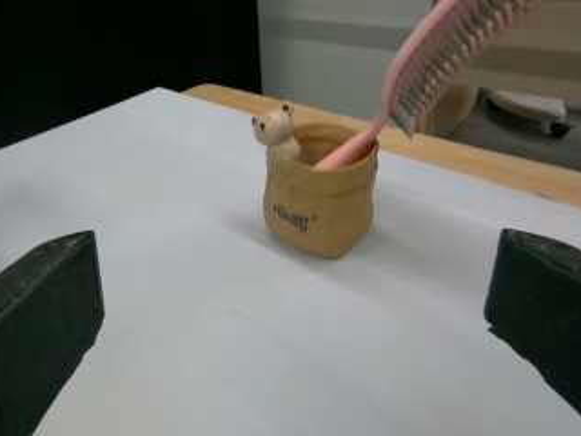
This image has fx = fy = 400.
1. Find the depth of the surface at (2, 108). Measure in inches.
approx. 41.1 in
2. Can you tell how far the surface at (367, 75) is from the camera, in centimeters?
approx. 149.0 cm
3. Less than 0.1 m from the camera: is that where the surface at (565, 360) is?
yes
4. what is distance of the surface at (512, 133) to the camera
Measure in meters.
approx. 1.720 m
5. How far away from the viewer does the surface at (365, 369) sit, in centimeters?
approx. 22.5 cm
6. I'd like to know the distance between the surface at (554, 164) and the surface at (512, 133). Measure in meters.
approx. 0.260 m
